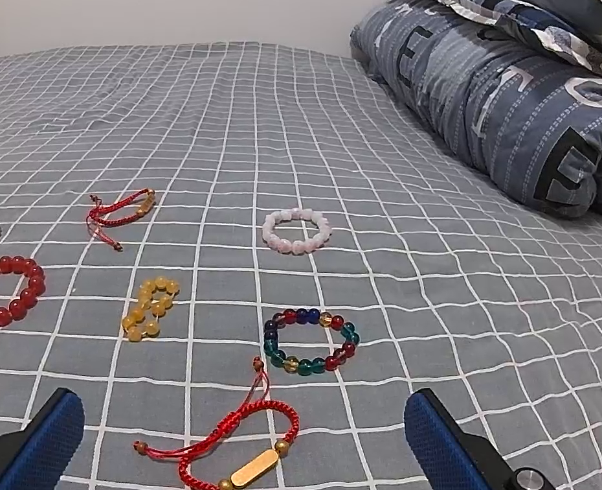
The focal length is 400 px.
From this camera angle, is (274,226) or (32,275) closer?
(32,275)

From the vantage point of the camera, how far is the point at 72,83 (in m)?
0.845

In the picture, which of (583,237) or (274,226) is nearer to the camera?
(274,226)

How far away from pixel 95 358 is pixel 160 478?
9.7 centimetres

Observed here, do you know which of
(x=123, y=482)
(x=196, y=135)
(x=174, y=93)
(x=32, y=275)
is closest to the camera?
(x=123, y=482)

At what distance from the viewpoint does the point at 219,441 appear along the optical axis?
199mm

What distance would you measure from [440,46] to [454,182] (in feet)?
1.103

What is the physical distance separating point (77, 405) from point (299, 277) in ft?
0.804

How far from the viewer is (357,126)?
0.781 m

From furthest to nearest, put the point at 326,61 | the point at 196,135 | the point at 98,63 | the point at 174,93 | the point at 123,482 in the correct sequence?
the point at 326,61
the point at 98,63
the point at 174,93
the point at 196,135
the point at 123,482

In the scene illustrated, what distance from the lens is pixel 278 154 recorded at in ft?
1.928

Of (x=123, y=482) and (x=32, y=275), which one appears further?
(x=32, y=275)

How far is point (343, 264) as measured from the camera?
354 millimetres

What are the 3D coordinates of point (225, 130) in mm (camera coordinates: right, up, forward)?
(-126, 199, 662)

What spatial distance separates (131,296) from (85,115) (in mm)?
570

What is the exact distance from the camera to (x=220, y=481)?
172mm

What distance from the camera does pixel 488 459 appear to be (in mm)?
75

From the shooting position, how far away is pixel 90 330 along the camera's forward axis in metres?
0.245

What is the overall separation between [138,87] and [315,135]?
1.548 feet

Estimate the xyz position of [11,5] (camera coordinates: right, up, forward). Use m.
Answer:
(-0.917, 0.846, 0.890)

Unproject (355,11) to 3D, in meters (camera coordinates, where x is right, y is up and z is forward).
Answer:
(0.193, 0.745, 1.116)

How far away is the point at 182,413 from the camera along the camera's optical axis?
0.687 ft

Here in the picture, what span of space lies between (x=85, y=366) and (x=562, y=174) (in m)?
0.600
